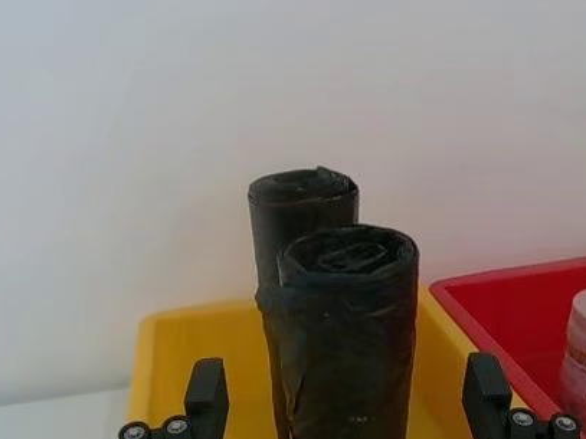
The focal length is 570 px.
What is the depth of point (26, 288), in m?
0.363
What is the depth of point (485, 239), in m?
0.409
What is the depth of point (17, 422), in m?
0.383
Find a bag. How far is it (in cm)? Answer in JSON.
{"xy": [347, 328], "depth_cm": 17.1}
